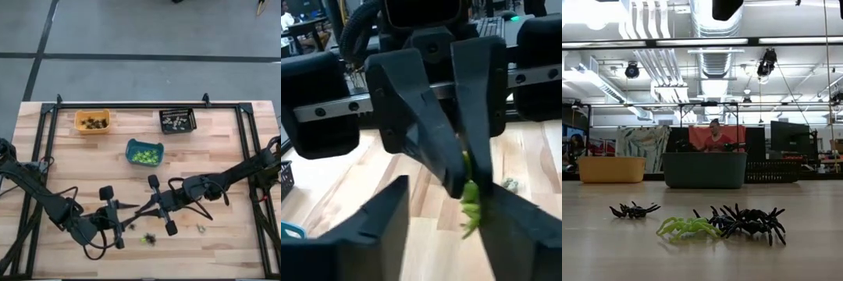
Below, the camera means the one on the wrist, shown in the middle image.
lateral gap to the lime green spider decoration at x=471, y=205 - Right: 0.009 m.
